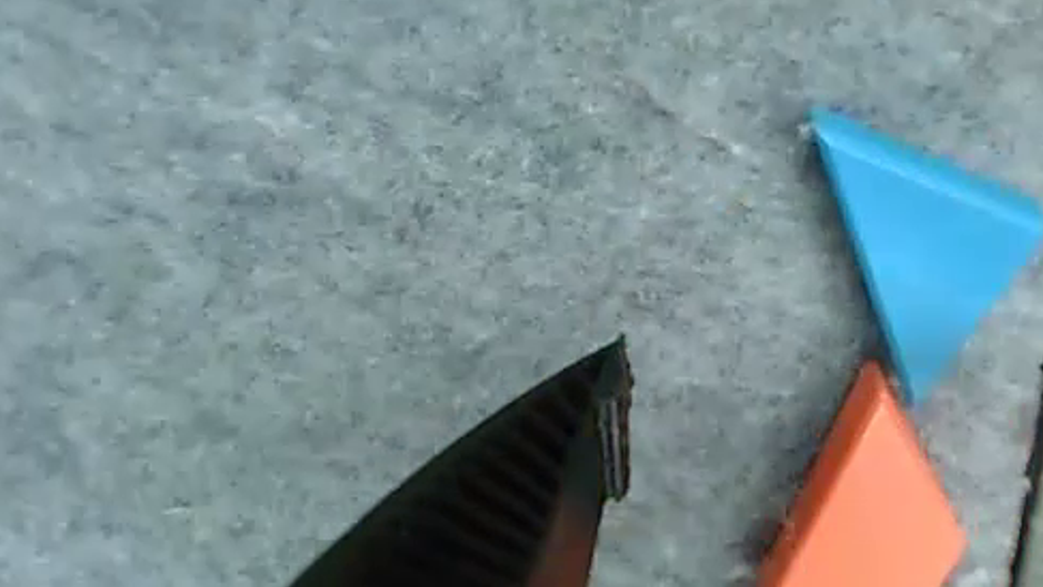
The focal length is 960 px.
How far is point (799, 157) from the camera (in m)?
0.131
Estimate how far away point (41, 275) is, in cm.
14.5
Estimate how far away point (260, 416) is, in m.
0.155
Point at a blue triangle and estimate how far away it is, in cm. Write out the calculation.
Pixel: (945, 236)
Edges: (857, 261), (1031, 201)
Size in pixels = √((1031 - 857)² + (261 - 201)²) = 184 px
Physical size ≈ 2.4 cm
Depth = focal length · physical size / size in pixels = 960 · 2.4 / 184 = 12.5 cm
